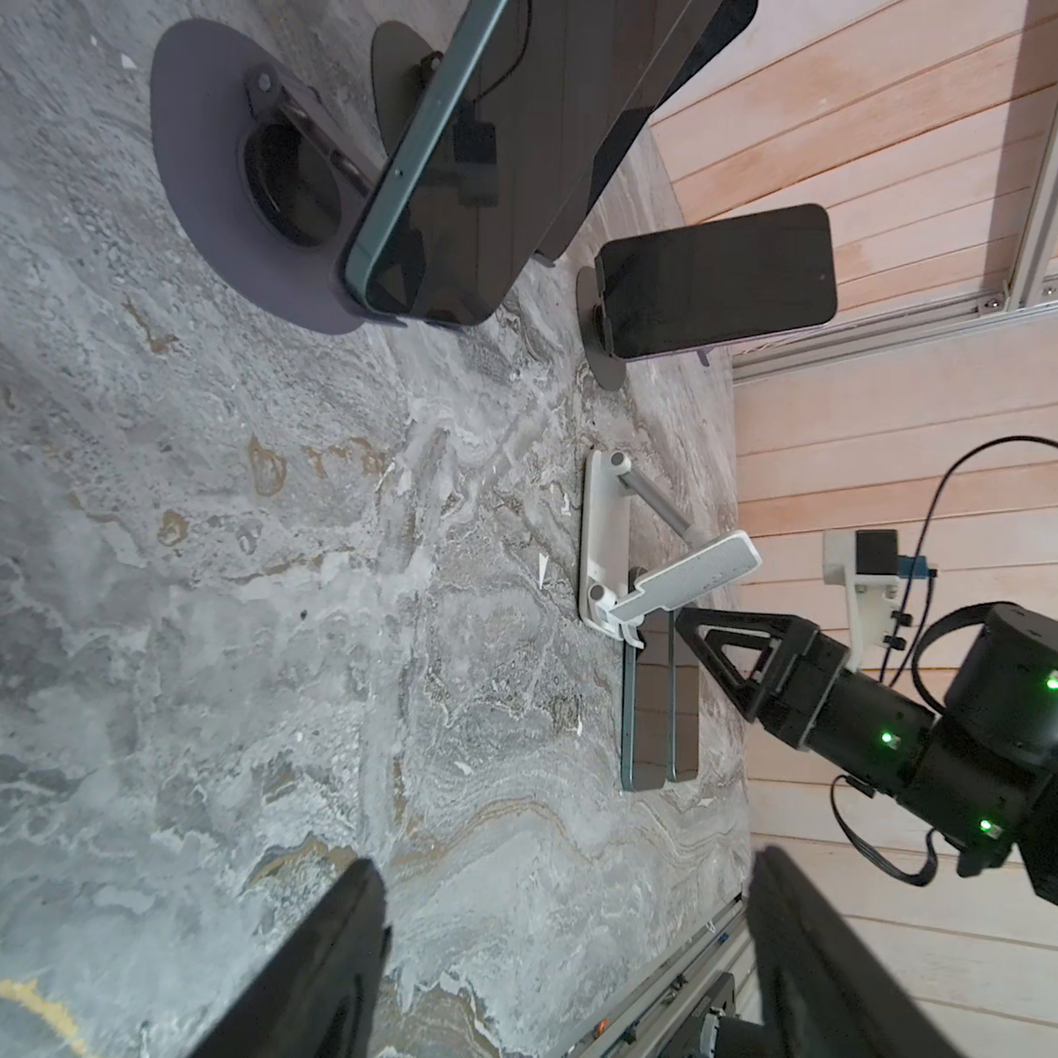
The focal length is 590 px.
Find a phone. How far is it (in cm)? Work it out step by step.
Pixel: (739, 277)
Edge pixels: (602, 303), (833, 260)
Size in pixels = √((833 − 602)² + (303 − 260)²) = 235 px
Physical size ≈ 14.7 cm
Distance = focal length × physical size ÷ size in pixels = 590 × 14.7 ÷ 235 = 36.9 cm
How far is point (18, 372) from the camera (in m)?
0.13
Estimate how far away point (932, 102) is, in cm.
58.7
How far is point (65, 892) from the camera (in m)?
0.13
